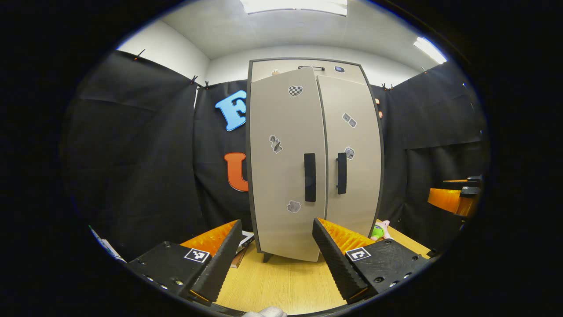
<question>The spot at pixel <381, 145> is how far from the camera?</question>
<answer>0.402 meters</answer>
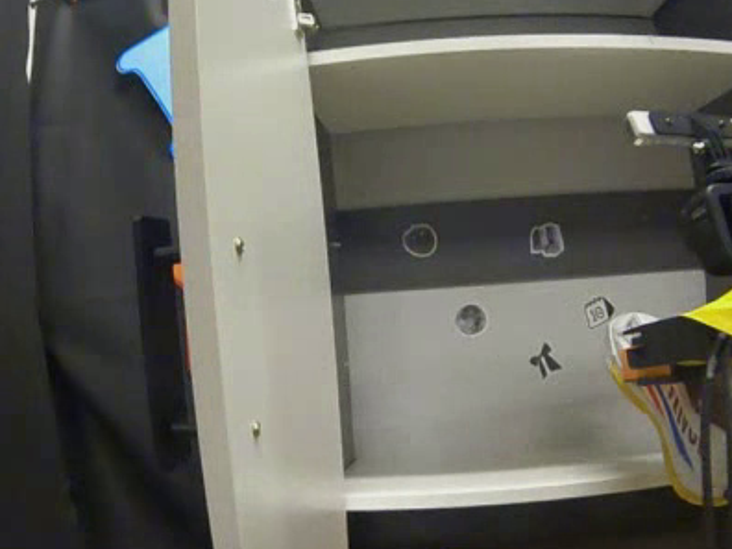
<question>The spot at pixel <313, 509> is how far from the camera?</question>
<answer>0.360 meters</answer>
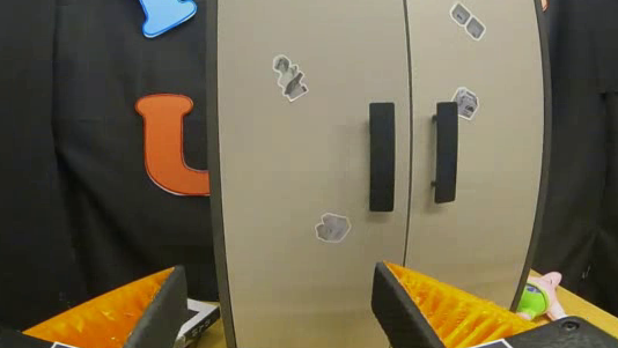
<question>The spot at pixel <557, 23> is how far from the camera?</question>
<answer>0.853 meters</answer>
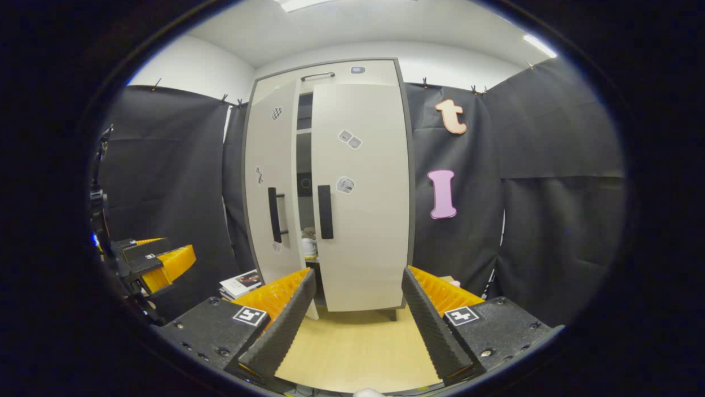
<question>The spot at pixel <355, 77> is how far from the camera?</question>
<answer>0.463 meters</answer>
